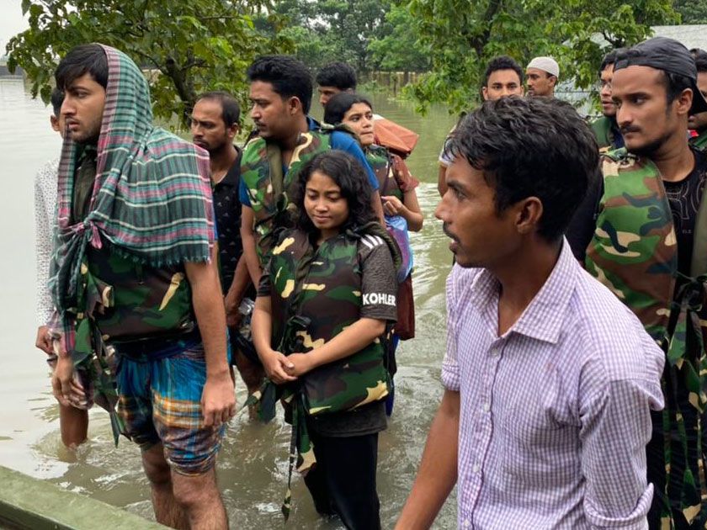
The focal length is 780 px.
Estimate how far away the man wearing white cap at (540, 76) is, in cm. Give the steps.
Edges: (542, 56), (542, 96)
Actual span ≈ 26.4 cm
Apparent span = 96 − 56 = 40 px
Distance from the camera = focal length × actual span / apparent span = 780 × 26.4 / 40 = 514.8 cm
